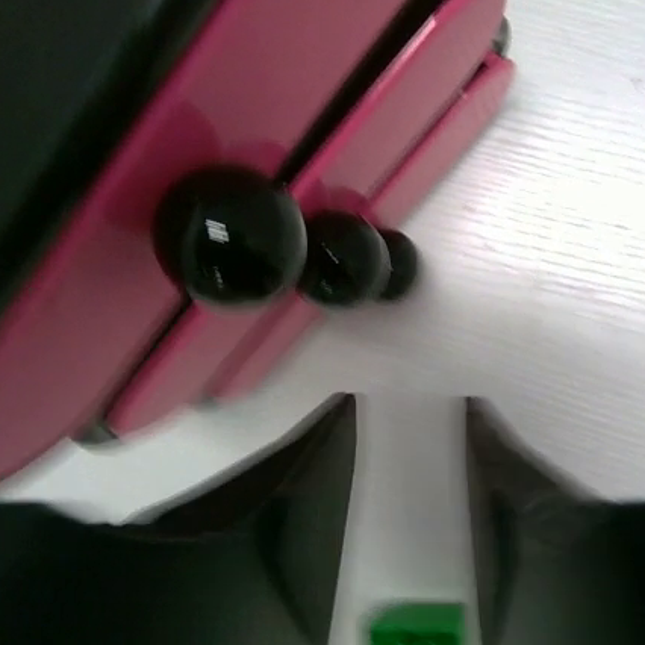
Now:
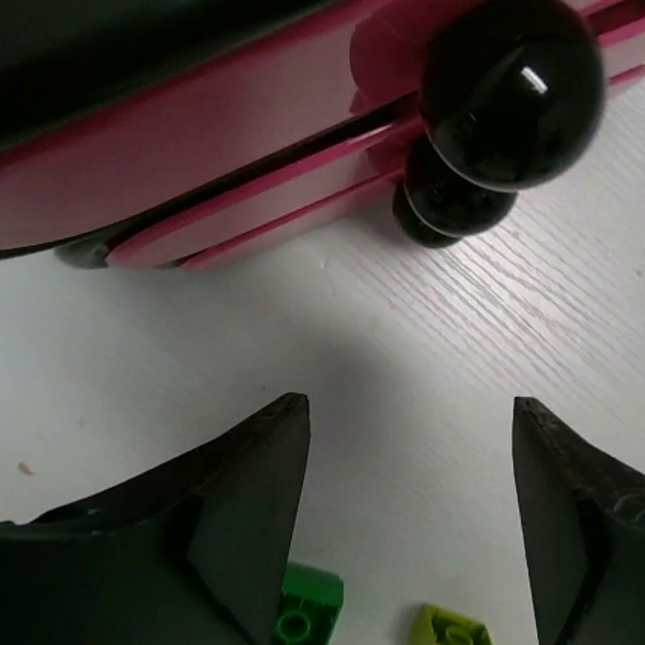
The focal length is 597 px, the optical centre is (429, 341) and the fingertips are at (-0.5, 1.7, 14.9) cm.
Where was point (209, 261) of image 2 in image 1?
[236, 384]
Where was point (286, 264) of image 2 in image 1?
[317, 354]
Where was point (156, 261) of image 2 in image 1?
[167, 410]
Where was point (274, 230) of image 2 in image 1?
[264, 347]
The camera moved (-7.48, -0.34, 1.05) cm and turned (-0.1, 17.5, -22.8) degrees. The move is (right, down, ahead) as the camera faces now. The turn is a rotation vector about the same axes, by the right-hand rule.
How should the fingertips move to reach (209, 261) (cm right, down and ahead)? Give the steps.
In image 1: (236, 384)
Lens distortion: small
Without the rotation = (236, 384) rotated by (0.1, -17.5, 22.8) degrees = (8, 259)
Parallax in x = 8 - 209 = -201 px
Pixels from centre = 8 - 429 = -421 px
Depth = (focal length * move right - pixels from centre * move ahead) / parallax = (597 * (-7.48) - (-421) * 1.05) / (-201) = (-4465.56 - (-442.05)) / (-201) = -4023.51 / (-201) = 20.0 cm
Right of the camera = (x - centre x) * depth / focal length = (209 - 429) * 20.0 / 597 = -7.4 cm
Down from the camera = (y - centre y) * depth / focal length = (261 - 341) * 20.0 / 597 = -2.7 cm
Offset = (right, down, depth) - fingertips = (-7.4, -2.7, 20.0) - (-0.5, 1.7, 14.9) = (-6.9, -4.4, 5.1) cm
Between the fingers? no
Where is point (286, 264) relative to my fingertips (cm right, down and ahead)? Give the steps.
In image 1: (317, 354)
Lens distortion: small
Without the rotation = (317, 354) rotated by (0.1, -17.5, 22.8) degrees = (120, 266)
Parallax in x = 120 - 286 = -166 px
Pixels from centre = 120 - 429 = -309 px
Depth = (focal length * move right - pixels from centre * move ahead) / parallax = (597 * (-7.48) - (-309) * 1.05) / (-166) = (-4465.56 - (-324.45)) / (-166) = -4141.11 / (-166) = 24.9 cm
Right of the camera = (x - centre x) * depth / focal length = (286 - 429) * 24.9 / 597 = -6.0 cm
Down from the camera = (y - centre y) * depth / focal length = (264 - 341) * 24.9 / 597 = -3.2 cm
Offset = (right, down, depth) - fingertips = (-6.0, -3.2, 24.9) - (-0.5, 1.7, 14.9) = (-5.5, -4.9, 10.0) cm
Between the fingers? no
